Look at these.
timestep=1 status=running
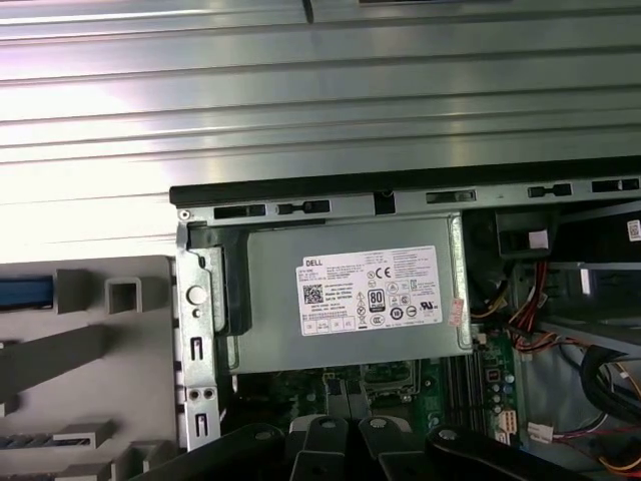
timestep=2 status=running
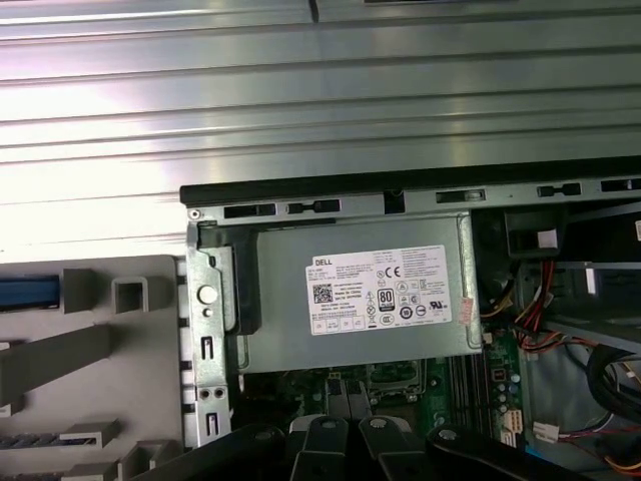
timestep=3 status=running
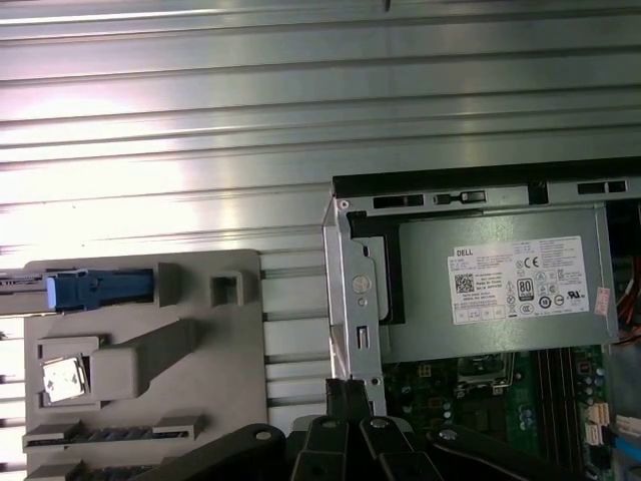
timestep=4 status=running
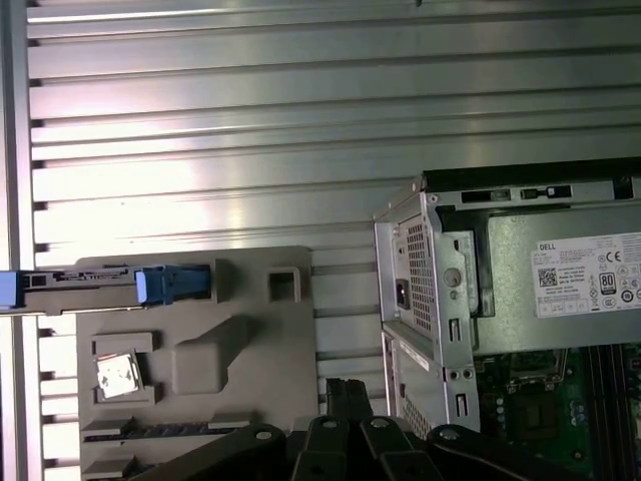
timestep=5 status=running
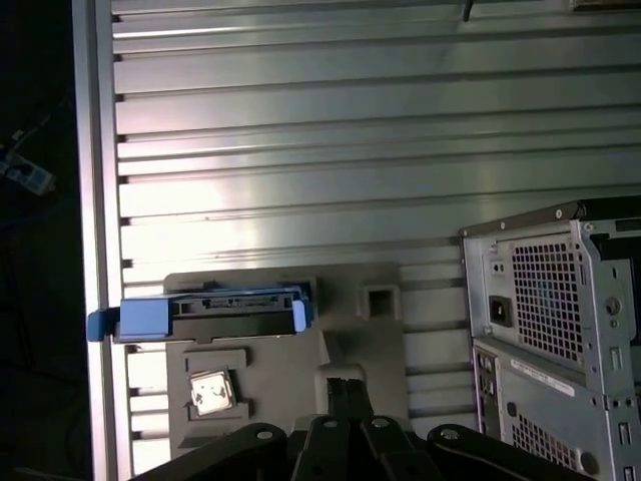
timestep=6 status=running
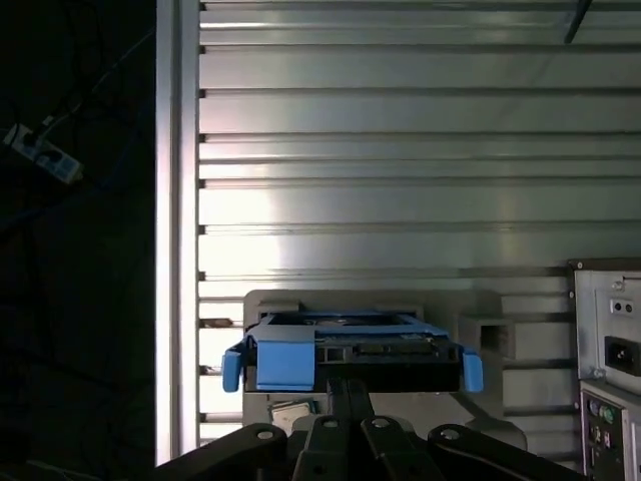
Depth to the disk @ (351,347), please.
183 mm.

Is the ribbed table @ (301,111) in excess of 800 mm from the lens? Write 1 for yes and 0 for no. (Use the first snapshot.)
0

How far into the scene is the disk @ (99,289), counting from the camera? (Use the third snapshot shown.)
247 mm.

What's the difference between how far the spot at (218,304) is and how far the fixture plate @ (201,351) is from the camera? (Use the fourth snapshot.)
139 mm.

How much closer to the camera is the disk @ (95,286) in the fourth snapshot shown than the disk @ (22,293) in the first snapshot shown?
79 mm.

